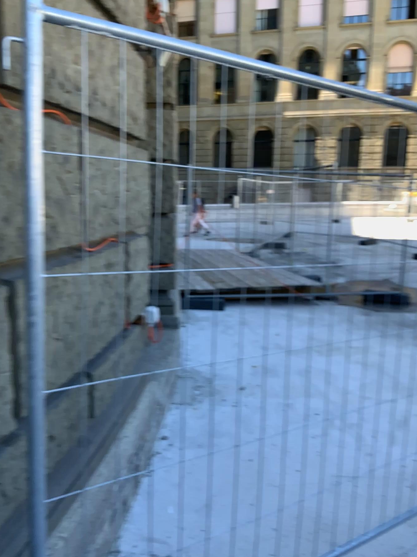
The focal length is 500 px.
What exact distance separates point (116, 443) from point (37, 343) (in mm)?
1464

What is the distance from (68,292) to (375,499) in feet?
6.88

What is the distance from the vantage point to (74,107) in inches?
75.5

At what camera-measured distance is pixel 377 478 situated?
300cm

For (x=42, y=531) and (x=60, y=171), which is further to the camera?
(x=60, y=171)

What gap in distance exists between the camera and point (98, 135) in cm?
224

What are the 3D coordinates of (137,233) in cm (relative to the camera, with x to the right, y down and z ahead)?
(-41, -26, 291)

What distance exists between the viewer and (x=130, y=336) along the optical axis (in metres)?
2.81

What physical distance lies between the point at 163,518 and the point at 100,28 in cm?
229

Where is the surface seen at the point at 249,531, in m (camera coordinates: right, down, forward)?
(0.21, 1.27, 2.52)

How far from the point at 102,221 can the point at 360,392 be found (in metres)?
2.88

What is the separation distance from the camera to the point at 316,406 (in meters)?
3.95

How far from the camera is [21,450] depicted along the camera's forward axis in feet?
5.25

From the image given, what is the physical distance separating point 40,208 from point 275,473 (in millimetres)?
2432

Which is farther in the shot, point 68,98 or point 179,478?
point 179,478

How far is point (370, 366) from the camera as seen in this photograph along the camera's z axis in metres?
4.75

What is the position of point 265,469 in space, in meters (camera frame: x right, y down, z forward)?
(0.35, 1.17, 3.08)

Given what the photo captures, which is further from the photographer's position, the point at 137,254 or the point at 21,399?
the point at 137,254

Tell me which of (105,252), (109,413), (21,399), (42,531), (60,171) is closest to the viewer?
(42,531)

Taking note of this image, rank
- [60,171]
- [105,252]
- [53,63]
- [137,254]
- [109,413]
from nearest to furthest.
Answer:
1. [53,63]
2. [60,171]
3. [105,252]
4. [109,413]
5. [137,254]

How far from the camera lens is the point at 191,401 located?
394 cm

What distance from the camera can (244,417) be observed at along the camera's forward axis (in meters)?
3.73

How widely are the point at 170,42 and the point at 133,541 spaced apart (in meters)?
2.16
